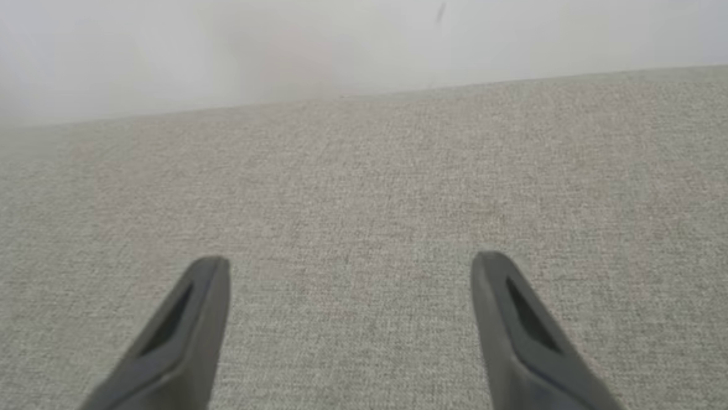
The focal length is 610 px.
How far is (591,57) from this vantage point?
48.0cm

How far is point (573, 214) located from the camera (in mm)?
221

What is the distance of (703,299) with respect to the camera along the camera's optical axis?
17.8 centimetres

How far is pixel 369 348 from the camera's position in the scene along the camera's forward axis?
18.4 cm

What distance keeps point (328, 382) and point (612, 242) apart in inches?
4.17

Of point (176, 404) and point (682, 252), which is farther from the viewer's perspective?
point (682, 252)

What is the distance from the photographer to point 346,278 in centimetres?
21.2

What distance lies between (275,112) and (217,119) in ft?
0.125

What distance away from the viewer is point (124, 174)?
1.030ft

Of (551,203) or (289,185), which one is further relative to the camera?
(289,185)

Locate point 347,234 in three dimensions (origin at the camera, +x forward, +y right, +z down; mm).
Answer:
(233, -6, 12)

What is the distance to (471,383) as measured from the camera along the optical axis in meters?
0.168

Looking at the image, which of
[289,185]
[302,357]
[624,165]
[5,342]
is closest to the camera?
[302,357]

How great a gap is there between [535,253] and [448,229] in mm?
33

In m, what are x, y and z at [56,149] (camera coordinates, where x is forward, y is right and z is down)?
(0.365, -0.185, -0.033)

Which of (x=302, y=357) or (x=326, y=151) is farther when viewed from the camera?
(x=326, y=151)

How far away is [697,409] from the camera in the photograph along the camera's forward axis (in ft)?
0.494

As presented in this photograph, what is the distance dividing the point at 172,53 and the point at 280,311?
404mm

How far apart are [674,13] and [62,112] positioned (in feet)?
1.808

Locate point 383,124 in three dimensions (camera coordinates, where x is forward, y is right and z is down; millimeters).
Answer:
(320, 10, -42)

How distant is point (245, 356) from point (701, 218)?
0.160 m

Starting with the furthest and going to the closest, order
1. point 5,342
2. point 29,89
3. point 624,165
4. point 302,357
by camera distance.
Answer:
point 29,89 → point 624,165 → point 5,342 → point 302,357

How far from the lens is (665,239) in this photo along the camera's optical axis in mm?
202
